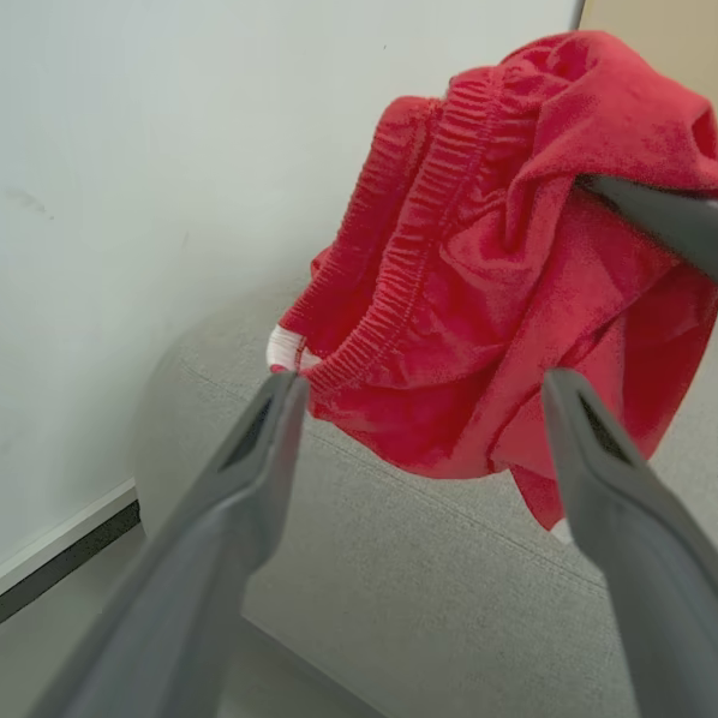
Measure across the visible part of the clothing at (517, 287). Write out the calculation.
Real size: about 15.8 cm
Opposite edges: (424, 475), (634, 52)
Apparent size = sqrt((634 - 424)^2 + (475 - 52)^2) = 472 px
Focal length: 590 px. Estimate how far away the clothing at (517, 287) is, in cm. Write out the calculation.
Distance = focal length * real size / apparent size = 590 * 15.8 / 472 = 19.8 cm
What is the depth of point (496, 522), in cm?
41.0
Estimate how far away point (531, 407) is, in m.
0.189
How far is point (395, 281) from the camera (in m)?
0.190
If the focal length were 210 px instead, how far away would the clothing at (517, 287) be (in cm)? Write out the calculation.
Distance = focal length * real size / apparent size = 210 * 15.8 / 472 = 7.0 cm
